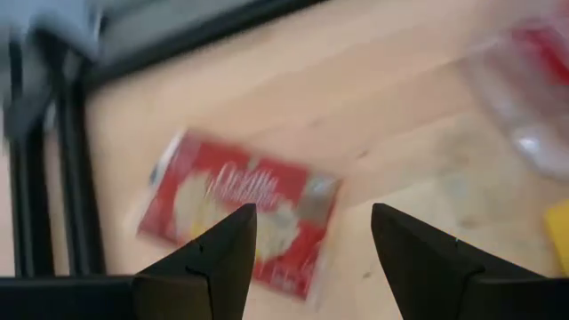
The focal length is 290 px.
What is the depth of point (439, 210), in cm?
23.3
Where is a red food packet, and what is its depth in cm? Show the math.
Position in the image: (214, 177)
Opposite edges: (152, 184), (323, 239)
Span in pixels = √((323 - 152)² + (239 - 184)²) = 180 px
Physical span ≈ 16.4 cm
Depth = focal length · physical span / span in pixels = 290 · 16.4 / 180 = 26.4 cm
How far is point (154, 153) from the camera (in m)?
0.282
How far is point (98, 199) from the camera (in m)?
0.284
